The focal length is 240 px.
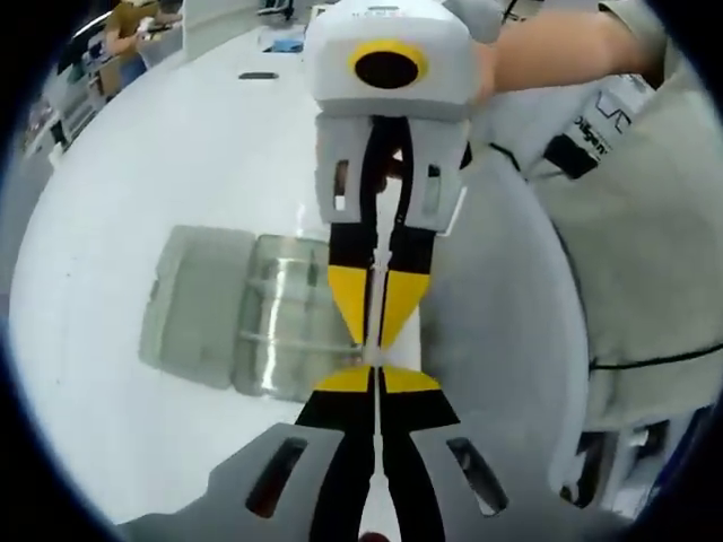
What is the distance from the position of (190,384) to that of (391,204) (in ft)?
1.196

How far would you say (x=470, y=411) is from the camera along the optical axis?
8.90 inches

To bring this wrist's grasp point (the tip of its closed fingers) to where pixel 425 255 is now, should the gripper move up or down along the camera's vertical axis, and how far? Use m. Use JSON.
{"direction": "up", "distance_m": 0.054}

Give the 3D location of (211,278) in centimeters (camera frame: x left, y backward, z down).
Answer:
(18.1, -22.7, 1.8)

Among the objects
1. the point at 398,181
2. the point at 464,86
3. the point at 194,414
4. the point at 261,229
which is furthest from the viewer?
the point at 398,181

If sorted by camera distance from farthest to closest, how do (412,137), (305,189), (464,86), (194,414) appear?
1. (305,189)
2. (194,414)
3. (412,137)
4. (464,86)

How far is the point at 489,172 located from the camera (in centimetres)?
26.6

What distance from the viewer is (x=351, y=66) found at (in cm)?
6.3

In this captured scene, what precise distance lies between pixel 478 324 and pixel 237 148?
45.9cm

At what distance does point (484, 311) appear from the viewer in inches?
10.80

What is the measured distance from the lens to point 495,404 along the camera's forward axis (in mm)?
210

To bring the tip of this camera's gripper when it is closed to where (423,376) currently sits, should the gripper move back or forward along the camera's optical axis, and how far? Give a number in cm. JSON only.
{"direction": "back", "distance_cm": 3.2}

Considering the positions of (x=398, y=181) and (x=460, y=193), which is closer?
(x=460, y=193)

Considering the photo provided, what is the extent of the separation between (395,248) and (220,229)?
21.5 cm

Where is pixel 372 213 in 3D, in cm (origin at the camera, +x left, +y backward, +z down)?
(0.0, -12.4, -2.5)

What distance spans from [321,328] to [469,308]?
0.606 feet

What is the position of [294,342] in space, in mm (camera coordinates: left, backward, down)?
(84, -239, 87)

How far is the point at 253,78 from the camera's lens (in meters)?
0.444

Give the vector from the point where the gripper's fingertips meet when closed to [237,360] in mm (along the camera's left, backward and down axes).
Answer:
(120, -56, 39)

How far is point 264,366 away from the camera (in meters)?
0.219

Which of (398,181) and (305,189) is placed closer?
(305,189)

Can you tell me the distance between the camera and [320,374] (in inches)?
9.13

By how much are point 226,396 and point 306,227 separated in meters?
0.231

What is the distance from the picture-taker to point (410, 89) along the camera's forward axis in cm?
7.8

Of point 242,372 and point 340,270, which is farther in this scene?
point 242,372

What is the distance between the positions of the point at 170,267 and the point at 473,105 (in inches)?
12.26

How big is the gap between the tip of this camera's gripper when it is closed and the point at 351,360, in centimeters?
13.7
